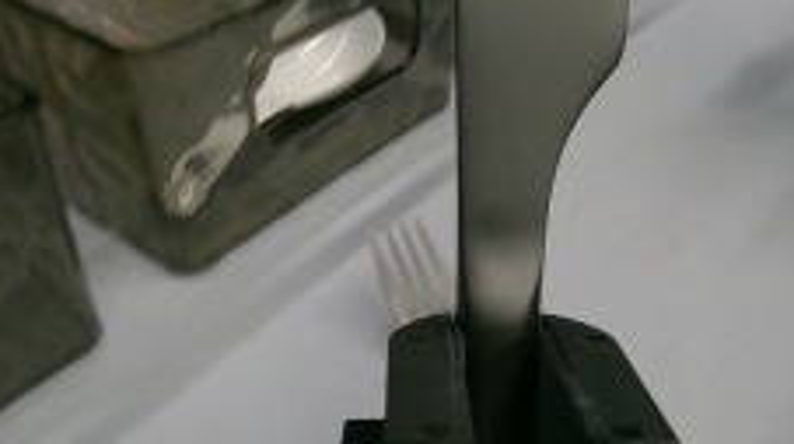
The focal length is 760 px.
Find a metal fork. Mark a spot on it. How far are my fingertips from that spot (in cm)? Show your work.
Where the fingertips would meet: at (499, 376), depth ~ 11.2 cm
Metal fork: at (417, 281), depth ~ 25.0 cm
Ahead = object depth - fingertip depth = 25.0 - 11.2 = 13.8 cm
Right of the fingertips ~ -1.4 cm
Down from the fingertips ~ -2.3 cm
Straight-line distance = sqrt(ahead**2 + right**2 + down**2) = sqrt(13.8**2 + (-1.4)**2 + (-2.3)**2) = 14.1 cm
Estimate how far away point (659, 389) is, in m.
0.224
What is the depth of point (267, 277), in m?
0.246
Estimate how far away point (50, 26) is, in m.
0.201
